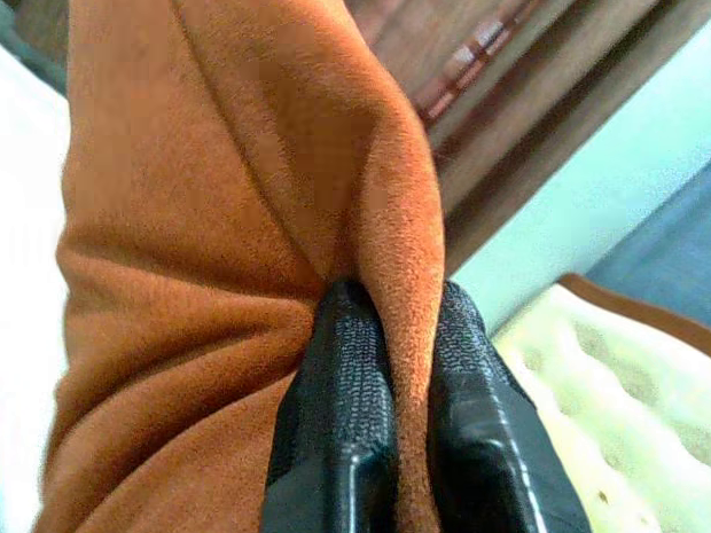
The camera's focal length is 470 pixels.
1. Guess how far the orange fabric at [215, 218] is from the lens.
102 millimeters
2. Can you tell how far the spot at pixel [397, 34] is from the camera?
832 millimeters
3. Quick check: how far is the spot at pixel [219, 457] from the spot at pixel [487, 117]?
983 millimeters
4. Checking: how far is the spot at pixel [512, 183] from my camera right now?
1045 millimeters
5. Figure out whether the spot at pixel [219, 457] or the spot at pixel [2, 459] is nearer the camera.
the spot at pixel [219, 457]
